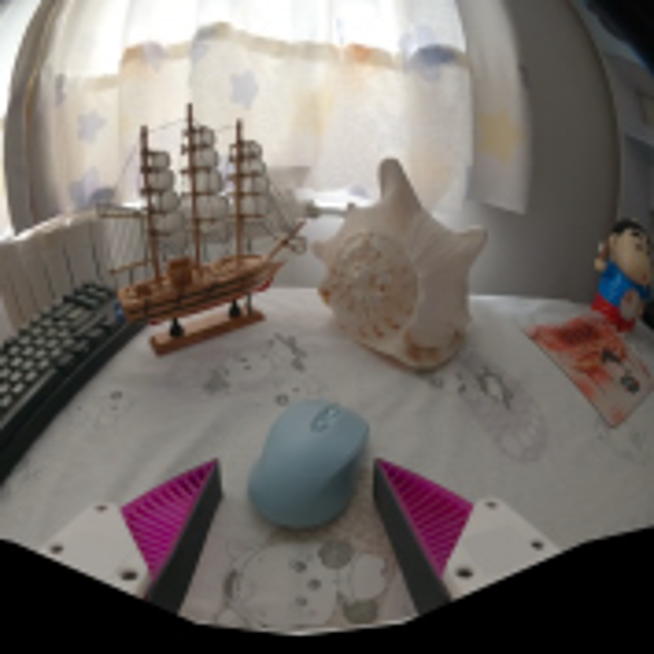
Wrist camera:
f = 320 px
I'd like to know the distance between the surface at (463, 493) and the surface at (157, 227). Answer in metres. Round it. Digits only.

0.31

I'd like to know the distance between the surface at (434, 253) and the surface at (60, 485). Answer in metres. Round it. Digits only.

0.37

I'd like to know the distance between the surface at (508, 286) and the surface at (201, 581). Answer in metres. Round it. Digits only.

0.85

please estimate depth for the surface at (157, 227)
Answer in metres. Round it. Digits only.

0.23

